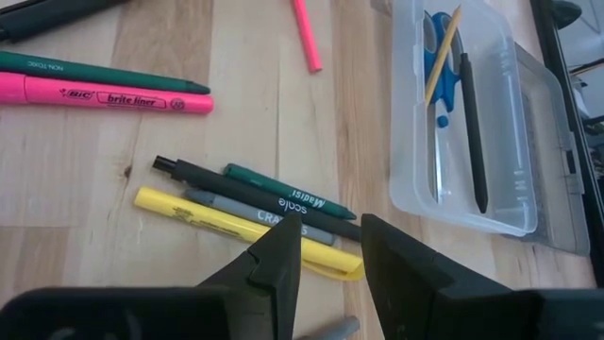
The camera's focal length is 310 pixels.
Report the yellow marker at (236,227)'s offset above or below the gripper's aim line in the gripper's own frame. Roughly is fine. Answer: Down: 2 cm
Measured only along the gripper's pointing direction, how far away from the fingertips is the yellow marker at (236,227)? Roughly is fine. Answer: 4 cm
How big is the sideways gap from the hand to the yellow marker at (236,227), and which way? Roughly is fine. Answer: Left: 4 cm
